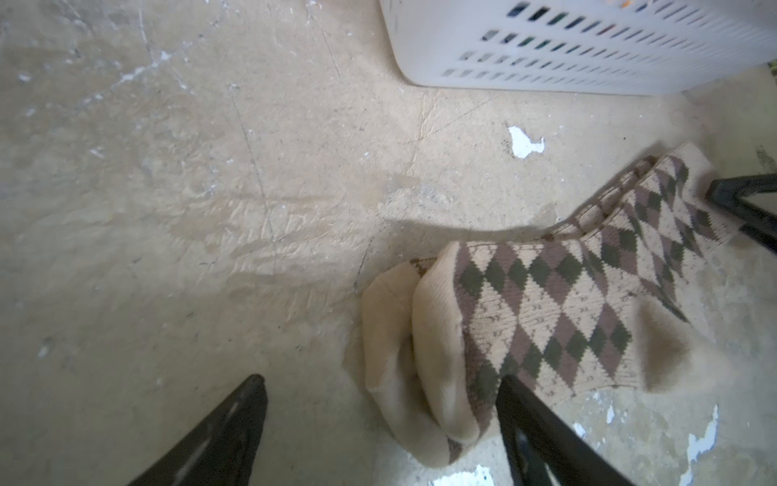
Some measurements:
the argyle sock at pixel (562,312) distance from fingertips - 4.1in
